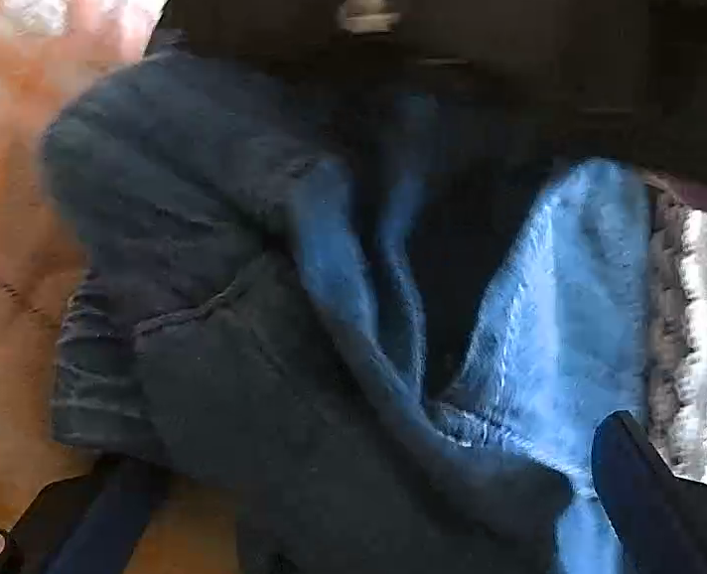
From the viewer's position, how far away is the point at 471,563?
0.309 feet

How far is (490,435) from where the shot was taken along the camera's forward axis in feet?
0.333

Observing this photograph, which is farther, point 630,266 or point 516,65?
point 630,266

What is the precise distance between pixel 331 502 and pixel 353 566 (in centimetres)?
1.4

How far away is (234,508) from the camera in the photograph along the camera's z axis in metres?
0.112

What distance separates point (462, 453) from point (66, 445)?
0.224ft

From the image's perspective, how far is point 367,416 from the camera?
0.087m

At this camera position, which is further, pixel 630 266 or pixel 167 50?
pixel 630 266

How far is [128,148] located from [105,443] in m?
0.046

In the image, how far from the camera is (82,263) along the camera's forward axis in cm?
10.8

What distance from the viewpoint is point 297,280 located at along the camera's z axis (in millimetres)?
82

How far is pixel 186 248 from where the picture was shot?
0.086 m

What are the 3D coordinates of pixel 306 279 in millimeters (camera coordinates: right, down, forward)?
(-6, -1, 81)

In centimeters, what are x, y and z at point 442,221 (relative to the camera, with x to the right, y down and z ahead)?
(1.4, -1.0, 9.8)

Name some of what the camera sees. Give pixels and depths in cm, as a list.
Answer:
- pants [341,346]: 8.3 cm

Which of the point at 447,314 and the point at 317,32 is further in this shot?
the point at 447,314

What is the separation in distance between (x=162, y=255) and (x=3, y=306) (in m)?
0.037

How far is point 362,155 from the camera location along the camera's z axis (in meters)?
0.091
